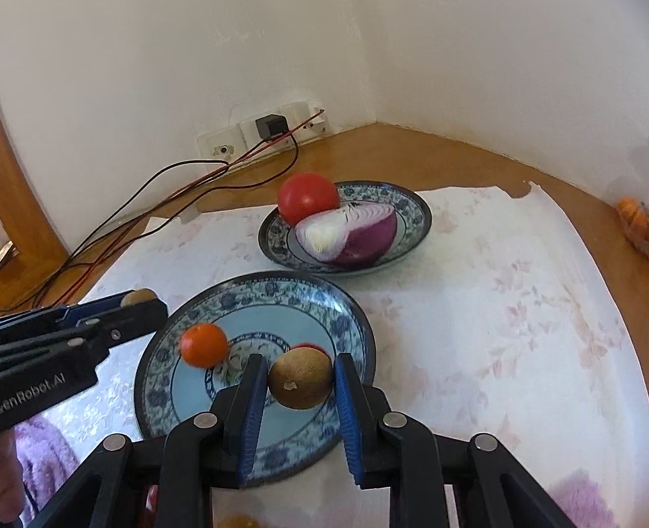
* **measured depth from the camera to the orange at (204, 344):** 19.0 centimeters
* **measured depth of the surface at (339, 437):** 13.8 centimeters
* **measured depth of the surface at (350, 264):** 23.7 centimeters
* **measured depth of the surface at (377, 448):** 6.8 centimeters
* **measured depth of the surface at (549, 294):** 19.6 centimeters
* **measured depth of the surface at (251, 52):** 47.6 centimeters
